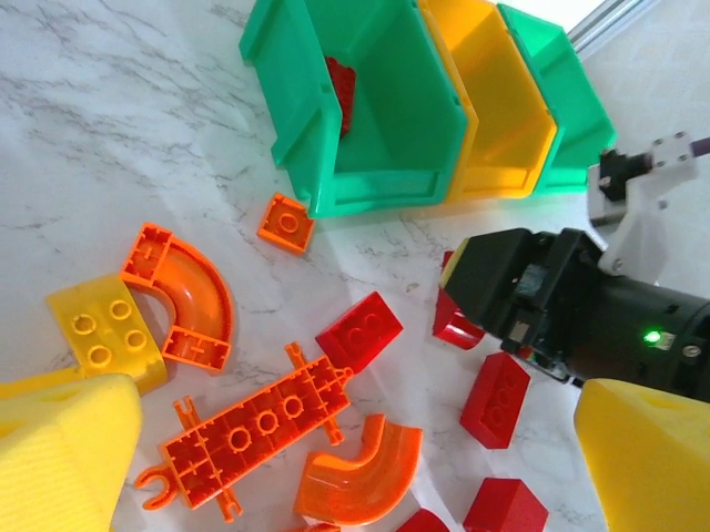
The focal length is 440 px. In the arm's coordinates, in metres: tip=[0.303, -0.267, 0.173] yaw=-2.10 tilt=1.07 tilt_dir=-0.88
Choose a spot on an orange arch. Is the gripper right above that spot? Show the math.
Orange arch: pixel (341, 492)
Going straight down, the gripper lands at: (200, 435)
Error right in the picture ≈ 0.083 m
Error up in the picture ≈ -0.025 m
Picture right, in the arm's axes = (cos(yaw), sin(yaw)) = (cos(-2.10), sin(-2.10)) = (-0.505, -0.863)
Picture up, in the arm's axes = (-sin(yaw), cos(yaw)) = (0.863, -0.505)
Move = error right × picture right + error up × picture up = 0.083 × (-0.505, -0.863) + (-0.025) × (0.863, -0.505) = (-0.063, -0.059) m
Goal = tip + move = (0.303, -0.267) + (-0.063, -0.059) = (0.240, -0.326) m
Distance to move = √((-0.063)² + (-0.059)²) = 0.086 m
Lined up (within 0.02 m)? 0.086 ≥ 0.02, so no
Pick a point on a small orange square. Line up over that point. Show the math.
Small orange square: pixel (286, 226)
Going straight down, the gripper lands at: (200, 435)
Error right in the picture ≈ 0.037 m
Error up in the picture ≈ 0.131 m
Picture right, in the arm's axes = (cos(yaw), sin(yaw)) = (cos(-2.10), sin(-2.10)) = (-0.505, -0.863)
Picture up, in the arm's axes = (-sin(yaw), cos(yaw)) = (0.863, -0.505)
Move = error right × picture right + error up × picture up = 0.037 × (-0.505, -0.863) + 0.131 × (0.863, -0.505) = (0.094, -0.098) m
Goal = tip + move = (0.303, -0.267) + (0.094, -0.098) = (0.397, -0.365) m
Distance to move = √(0.094² + (-0.098)²) = 0.136 m
Lined up before the move (within 0.02 m)? 0.136 ≥ 0.02, so no
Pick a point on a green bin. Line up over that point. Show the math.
Green bin: pixel (395, 160)
Going straight down, the gripper lands at: (200, 435)
Error right in the picture ≈ 0.126 m
Error up in the picture ≈ 0.221 m
Picture right, in the arm's axes = (cos(yaw), sin(yaw)) = (cos(-2.10), sin(-2.10)) = (-0.505, -0.863)
Picture up, in the arm's axes = (-sin(yaw), cos(yaw)) = (0.863, -0.505)
Move = error right × picture right + error up × picture up = 0.126 × (-0.505, -0.863) + 0.221 × (0.863, -0.505) = (0.127, -0.220) m
Goal = tip + move = (0.303, -0.267) + (0.127, -0.220) = (0.430, -0.487) m
Distance to move = √(0.127² + (-0.220)²) = 0.254 m
Lined up before the move (within 0.02 m)? 0.254 ≥ 0.02, so no
